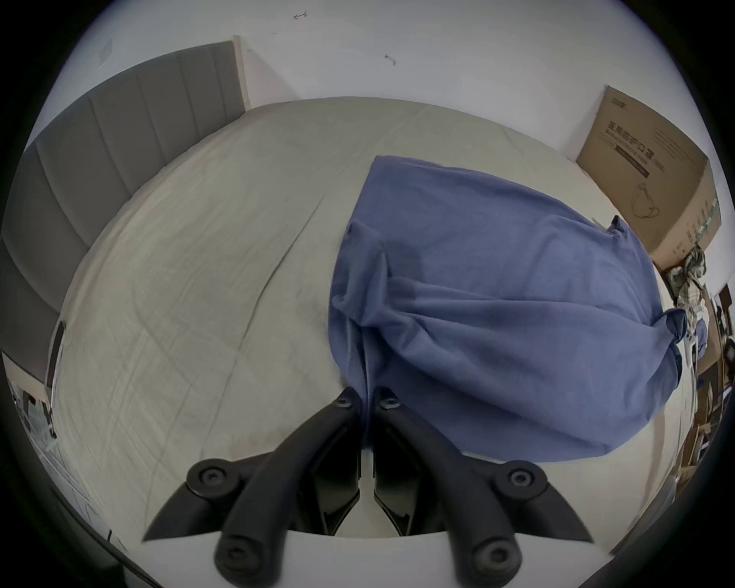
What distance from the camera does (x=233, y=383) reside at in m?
0.11

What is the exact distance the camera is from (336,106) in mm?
475

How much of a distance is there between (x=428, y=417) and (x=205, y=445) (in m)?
0.14

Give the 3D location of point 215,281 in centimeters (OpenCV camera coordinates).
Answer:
(-12.6, -1.1, 15.1)

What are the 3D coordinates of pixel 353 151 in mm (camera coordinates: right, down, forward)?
(-21, -208, 271)

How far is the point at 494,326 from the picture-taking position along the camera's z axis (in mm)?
137

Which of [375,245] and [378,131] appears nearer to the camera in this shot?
[375,245]

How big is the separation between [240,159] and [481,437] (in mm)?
455

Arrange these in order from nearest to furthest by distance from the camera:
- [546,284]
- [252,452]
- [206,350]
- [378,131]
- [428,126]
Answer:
1. [252,452]
2. [206,350]
3. [546,284]
4. [378,131]
5. [428,126]

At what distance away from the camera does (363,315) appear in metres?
0.13

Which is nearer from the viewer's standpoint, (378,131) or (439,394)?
(439,394)

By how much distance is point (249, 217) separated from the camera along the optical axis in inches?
7.54

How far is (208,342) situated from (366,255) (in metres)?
0.13

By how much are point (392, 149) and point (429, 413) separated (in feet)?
1.10

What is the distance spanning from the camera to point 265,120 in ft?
1.38

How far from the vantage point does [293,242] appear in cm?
17.3

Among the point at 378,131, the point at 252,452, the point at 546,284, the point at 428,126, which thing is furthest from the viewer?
the point at 428,126

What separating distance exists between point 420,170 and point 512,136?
1.967ft

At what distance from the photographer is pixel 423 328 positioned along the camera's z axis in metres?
0.14

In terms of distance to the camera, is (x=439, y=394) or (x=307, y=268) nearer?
(x=439, y=394)

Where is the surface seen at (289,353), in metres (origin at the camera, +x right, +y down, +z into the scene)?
(-0.048, 0.037, 0.126)

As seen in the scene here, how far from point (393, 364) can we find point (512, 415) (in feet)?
0.29

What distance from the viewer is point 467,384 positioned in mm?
116
